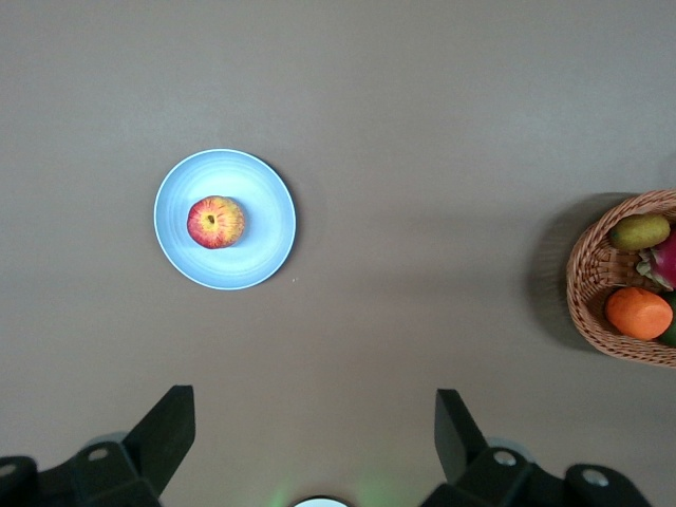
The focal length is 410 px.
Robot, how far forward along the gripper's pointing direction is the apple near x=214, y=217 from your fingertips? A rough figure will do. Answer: 38 centimetres.
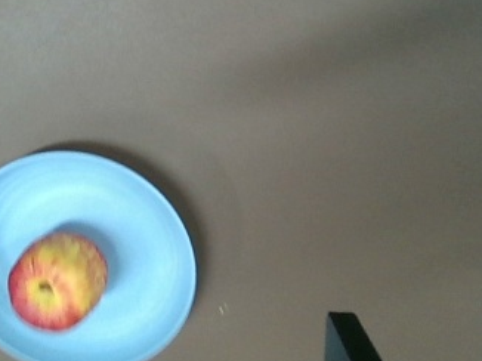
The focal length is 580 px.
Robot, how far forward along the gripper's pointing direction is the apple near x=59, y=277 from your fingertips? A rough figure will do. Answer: 25 centimetres.
